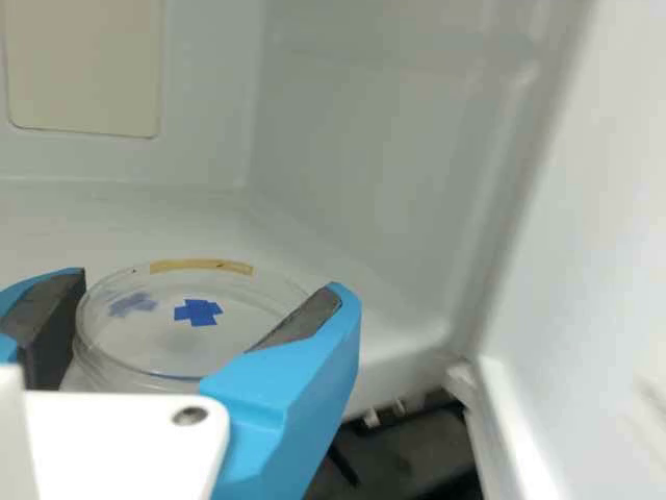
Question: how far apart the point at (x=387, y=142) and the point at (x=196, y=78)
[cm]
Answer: 19.0

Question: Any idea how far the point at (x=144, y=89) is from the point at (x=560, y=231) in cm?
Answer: 32.3

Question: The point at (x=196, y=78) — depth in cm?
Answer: 37.3

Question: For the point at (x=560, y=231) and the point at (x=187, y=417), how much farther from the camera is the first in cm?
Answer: 10.5

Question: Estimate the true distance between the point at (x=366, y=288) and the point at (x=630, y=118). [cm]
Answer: 16.7

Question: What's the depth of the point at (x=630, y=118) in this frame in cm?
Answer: 14.4

